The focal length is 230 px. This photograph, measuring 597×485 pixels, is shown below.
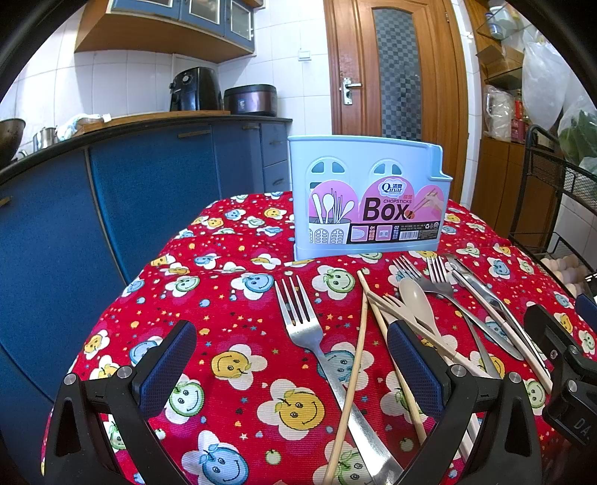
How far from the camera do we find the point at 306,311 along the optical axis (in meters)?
0.189

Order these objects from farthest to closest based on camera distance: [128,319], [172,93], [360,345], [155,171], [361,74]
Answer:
[361,74] → [172,93] → [155,171] → [128,319] → [360,345]

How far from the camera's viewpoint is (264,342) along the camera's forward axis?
0.162 m

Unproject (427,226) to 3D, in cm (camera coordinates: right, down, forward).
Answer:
(15.8, -3.4, 23.9)

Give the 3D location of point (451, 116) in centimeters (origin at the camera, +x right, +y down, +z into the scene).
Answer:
(94.2, -83.3, 94.9)

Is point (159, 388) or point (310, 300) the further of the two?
point (310, 300)

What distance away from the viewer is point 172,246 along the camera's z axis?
32.3 centimetres

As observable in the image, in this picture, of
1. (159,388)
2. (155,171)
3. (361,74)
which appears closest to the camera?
(159,388)

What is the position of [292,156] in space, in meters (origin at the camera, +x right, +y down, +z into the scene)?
(-0.001, -0.095, 0.209)

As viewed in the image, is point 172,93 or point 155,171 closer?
point 155,171

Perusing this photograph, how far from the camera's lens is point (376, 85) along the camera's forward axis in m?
1.013

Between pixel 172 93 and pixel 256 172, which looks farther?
pixel 256 172

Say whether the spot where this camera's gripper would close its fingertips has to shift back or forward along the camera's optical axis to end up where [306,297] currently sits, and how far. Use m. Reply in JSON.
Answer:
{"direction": "forward", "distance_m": 0.060}

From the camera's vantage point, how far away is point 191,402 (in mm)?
114

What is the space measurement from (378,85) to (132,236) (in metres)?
1.406

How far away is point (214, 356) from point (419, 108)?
1.504m

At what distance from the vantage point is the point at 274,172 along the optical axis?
4.118 ft

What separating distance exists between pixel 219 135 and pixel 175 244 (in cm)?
58.9

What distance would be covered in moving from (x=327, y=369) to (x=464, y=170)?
5.044 ft

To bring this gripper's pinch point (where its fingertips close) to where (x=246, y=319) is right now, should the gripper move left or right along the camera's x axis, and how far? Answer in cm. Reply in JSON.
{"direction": "left", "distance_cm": 3.9}

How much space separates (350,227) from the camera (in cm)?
23.4

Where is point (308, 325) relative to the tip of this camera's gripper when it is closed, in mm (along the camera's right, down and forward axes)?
(12, 21, 46)

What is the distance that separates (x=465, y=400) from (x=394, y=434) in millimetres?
71

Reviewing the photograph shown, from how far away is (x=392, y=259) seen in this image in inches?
9.24

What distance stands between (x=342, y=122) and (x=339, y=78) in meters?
0.289

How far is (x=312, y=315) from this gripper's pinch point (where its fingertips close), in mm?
56

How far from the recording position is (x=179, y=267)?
0.880 feet
